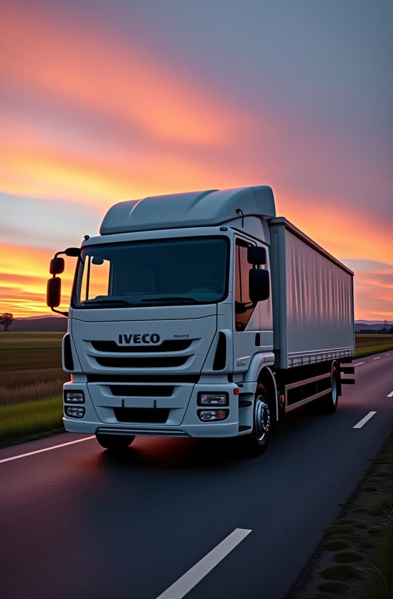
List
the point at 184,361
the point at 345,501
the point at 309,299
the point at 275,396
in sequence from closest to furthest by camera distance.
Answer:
the point at 345,501 < the point at 184,361 < the point at 275,396 < the point at 309,299

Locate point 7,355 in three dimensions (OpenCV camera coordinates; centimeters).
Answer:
(-1906, 563, 6309)

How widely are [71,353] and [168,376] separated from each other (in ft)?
4.58

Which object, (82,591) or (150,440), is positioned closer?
(82,591)

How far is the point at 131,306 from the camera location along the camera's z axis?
7.65 m

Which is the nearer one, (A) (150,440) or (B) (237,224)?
(B) (237,224)

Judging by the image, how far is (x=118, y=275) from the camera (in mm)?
8273

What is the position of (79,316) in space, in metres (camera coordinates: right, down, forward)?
(-1.49, 0.21, 7.98)

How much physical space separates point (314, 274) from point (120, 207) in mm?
4463

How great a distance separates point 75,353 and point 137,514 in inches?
110

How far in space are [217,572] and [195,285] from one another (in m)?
3.99

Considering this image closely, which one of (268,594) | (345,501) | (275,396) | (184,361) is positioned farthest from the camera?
(275,396)

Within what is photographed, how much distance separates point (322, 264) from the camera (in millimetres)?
12578

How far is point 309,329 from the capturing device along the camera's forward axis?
36.2 ft

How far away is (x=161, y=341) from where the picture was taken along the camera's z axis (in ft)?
24.3

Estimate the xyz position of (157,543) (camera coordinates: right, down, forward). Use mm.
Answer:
(-307, 1900, 4875)

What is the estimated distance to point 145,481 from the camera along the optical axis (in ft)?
23.1

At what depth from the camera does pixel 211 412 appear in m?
7.34

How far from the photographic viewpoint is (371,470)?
7.61 m

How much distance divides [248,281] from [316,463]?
2520 millimetres

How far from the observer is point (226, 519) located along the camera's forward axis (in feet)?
18.1

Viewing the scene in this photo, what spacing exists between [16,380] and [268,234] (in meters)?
22.0

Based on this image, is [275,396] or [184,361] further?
[275,396]
